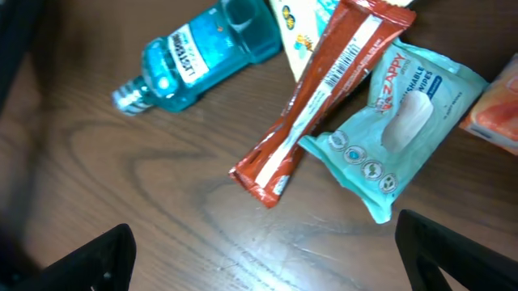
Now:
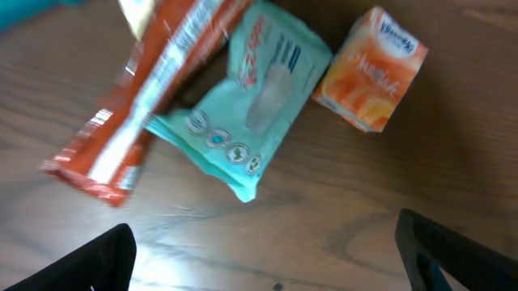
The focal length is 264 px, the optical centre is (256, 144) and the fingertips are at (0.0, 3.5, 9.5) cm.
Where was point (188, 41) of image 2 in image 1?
[334, 79]
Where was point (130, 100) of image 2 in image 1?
[290, 125]
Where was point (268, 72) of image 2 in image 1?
[404, 98]
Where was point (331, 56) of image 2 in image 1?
[485, 85]
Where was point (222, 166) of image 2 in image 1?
[357, 181]
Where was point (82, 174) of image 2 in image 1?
[251, 178]
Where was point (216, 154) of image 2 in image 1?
[352, 169]
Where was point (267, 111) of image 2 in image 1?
[402, 133]
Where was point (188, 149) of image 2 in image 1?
[328, 162]
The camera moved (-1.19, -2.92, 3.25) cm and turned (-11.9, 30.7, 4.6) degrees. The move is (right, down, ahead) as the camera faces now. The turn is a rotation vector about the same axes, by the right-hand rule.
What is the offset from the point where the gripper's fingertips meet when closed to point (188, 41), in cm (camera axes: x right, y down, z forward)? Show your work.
In image 1: (334, 79)
Lens distortion: small
Without the rotation = (334, 79) rotated by (11.9, -30.7, -4.6) degrees = (181, 16)
Shift in y = 16 − 41 = -25 px
Pixels from centre = 16 − 144 = -128 px
Depth = (focal length × move down − pixels from centre × move ahead) / shift = (264 × (-2.92) − (-128) × 3.25) / (-25) = (-770.88 − (-416)) / (-25) = -354.88 / (-25) = 14.2 cm
Right of the camera = (x − centre x) × depth / focal length = (188 − 256) × 14.2 / 264 = -3.7 cm
Down from the camera = (y − centre y) × depth / focal length = (41 − 144) × 14.2 / 264 = -5.5 cm
From the fingertips = (right, down, depth) − fingertips = (-3.7, -5.5, 14.2) − (0.0, 3.5, 9.5) = (-3.7, -9.0, 4.7) cm
Is that point where the fingertips would close? no
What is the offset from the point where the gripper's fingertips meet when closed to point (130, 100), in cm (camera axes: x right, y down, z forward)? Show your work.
In image 1: (290, 125)
Lens distortion: small
Without the rotation = (290, 125) rotated by (11.9, -30.7, -4.6) degrees = (135, 66)
Shift in y = 66 − 100 = -34 px
Pixels from centre = 66 − 144 = -78 px
Depth = (focal length × move down − pixels from centre × move ahead) / shift = (264 × (-2.92) − (-78) × 3.25) / (-34) = (-770.88 − (-253.5)) / (-34) = -517.38 / (-34) = 15.2 cm
Right of the camera = (x − centre x) × depth / focal length = (130 − 256) × 15.2 / 264 = -7.3 cm
Down from the camera = (y − centre y) × depth / focal length = (100 − 144) × 15.2 / 264 = -2.5 cm
From the fingertips = (right, down, depth) − fingertips = (-7.3, -2.5, 15.2) − (0.0, 3.5, 9.5) = (-7.3, -6.0, 5.7) cm
Is that point where the fingertips would close? no
